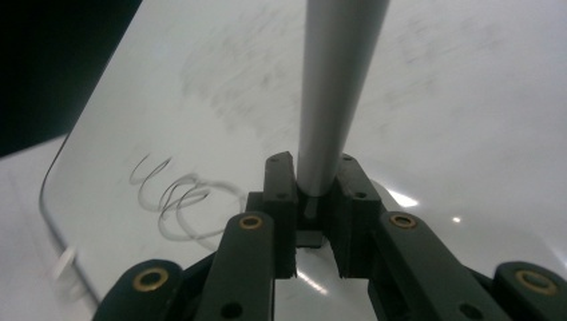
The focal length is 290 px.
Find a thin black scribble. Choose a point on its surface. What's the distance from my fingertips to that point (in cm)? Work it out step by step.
Where the fingertips would meet: pixel (306, 177), depth: about 11.2 cm
Thin black scribble: pixel (195, 187), depth: about 16.2 cm
Forward = object depth - fingertip depth = 16.2 - 11.2 = 5.0 cm
Right of the fingertips: about -5.7 cm
Down from the fingertips: about 0.9 cm
Total distance = sqrt(forward^2 + right^2 + down^2) = sqrt(5.0^2 + (-5.7)^2 + 0.9^2) = 7.6 cm
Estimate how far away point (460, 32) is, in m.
0.112
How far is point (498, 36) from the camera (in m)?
0.104
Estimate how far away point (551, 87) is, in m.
0.091
